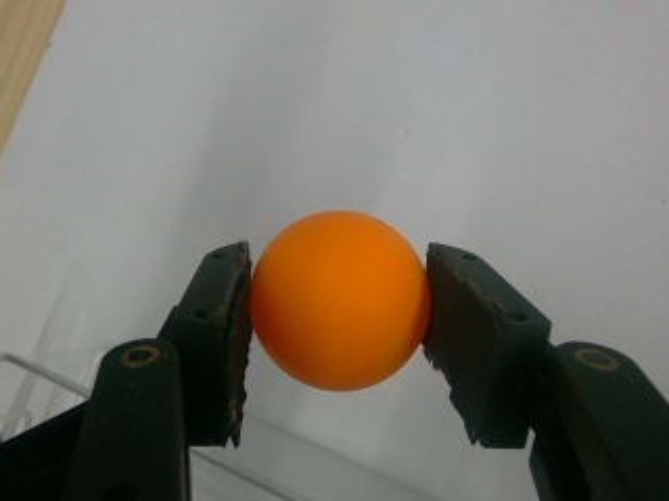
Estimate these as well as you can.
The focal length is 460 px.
check: width of the orange ball < 2 centimeters? Reply YES or NO. -> NO.
what depth is the orange ball at -> About 7.9 centimeters.
